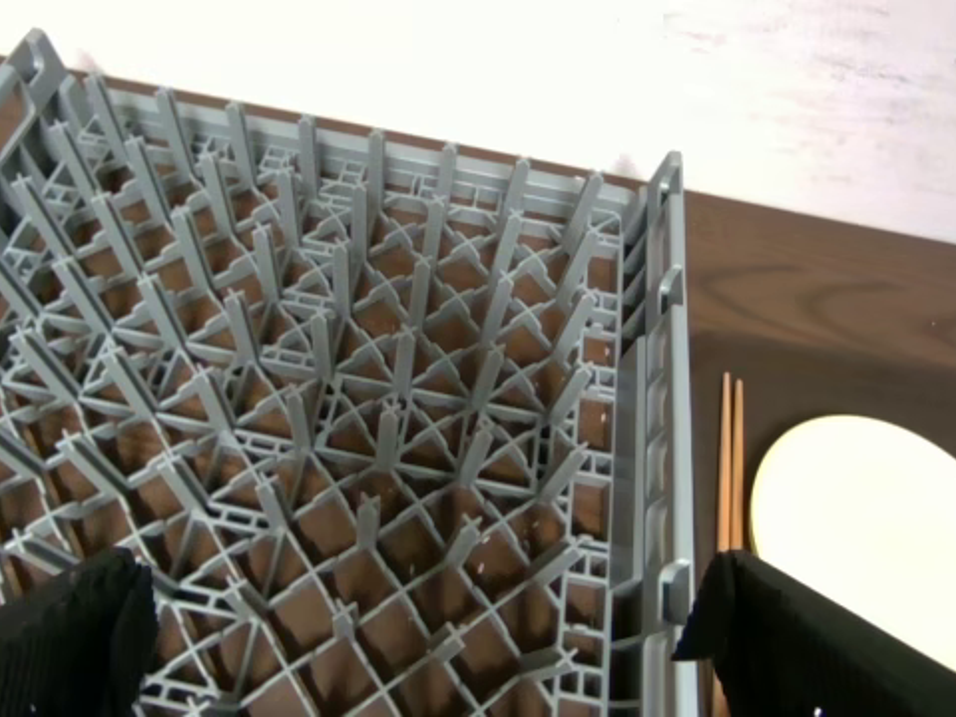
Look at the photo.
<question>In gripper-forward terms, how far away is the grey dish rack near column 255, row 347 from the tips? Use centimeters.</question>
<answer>33.2</answer>
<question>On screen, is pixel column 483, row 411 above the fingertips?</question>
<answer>yes</answer>
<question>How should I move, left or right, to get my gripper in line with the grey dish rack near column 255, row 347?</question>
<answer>left</answer>
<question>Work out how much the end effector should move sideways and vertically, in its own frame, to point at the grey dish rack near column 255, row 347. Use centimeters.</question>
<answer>left: 11.1 / down: 11.6</answer>
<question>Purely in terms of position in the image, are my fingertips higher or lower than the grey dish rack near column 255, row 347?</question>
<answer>lower</answer>
